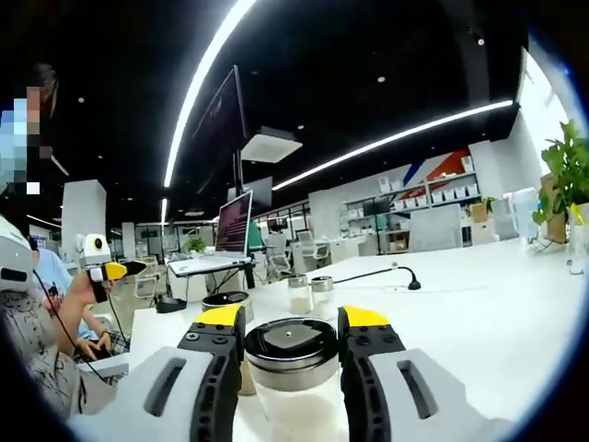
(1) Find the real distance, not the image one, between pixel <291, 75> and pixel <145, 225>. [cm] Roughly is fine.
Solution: 538 centimetres
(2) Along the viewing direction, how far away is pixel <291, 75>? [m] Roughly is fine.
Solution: 1.99 metres
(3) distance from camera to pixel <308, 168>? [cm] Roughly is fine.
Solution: 469 centimetres
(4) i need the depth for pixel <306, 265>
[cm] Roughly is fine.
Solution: 399 centimetres
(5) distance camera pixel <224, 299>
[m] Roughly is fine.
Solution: 0.18 metres
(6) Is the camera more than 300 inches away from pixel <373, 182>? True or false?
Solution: false
